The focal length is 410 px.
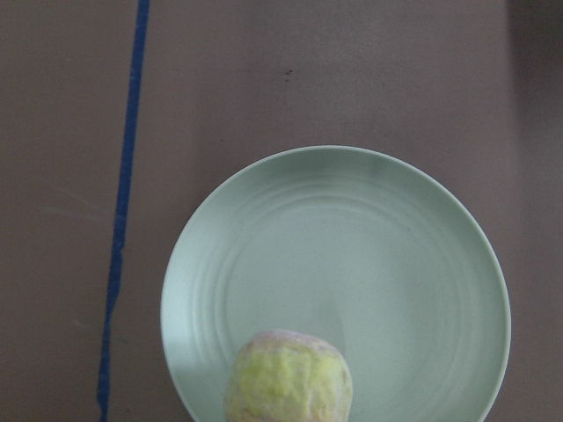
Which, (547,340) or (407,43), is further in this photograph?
(407,43)

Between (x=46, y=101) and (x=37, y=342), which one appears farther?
(x=46, y=101)

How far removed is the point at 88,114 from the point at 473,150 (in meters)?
0.30

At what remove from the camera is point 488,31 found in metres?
0.31

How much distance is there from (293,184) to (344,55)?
0.371 ft

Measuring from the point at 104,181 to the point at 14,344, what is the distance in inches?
5.67

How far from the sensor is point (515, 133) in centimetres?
29.9

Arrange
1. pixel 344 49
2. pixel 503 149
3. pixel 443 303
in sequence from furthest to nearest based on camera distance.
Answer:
pixel 344 49 → pixel 503 149 → pixel 443 303

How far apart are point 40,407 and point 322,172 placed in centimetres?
27.7

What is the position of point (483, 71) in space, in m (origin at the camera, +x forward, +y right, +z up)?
(0.307, 0.152, 0.104)

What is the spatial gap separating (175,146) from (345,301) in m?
0.18

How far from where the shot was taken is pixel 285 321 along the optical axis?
0.957ft

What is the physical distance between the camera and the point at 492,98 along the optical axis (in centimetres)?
30.4

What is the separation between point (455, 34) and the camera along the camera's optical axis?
31.3cm

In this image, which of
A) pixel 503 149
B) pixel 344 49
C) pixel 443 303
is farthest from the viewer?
pixel 344 49

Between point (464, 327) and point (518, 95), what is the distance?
6.91 inches

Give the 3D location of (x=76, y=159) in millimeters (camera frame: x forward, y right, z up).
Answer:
(328, -166, 40)

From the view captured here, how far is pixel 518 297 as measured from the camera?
28.6 centimetres

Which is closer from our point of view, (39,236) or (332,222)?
(332,222)

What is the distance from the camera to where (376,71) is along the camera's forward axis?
0.32 metres

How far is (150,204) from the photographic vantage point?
0.32m

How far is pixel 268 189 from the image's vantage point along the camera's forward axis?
29.2 centimetres

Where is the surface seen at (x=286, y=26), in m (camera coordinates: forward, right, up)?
(0.326, 0.003, 0.147)
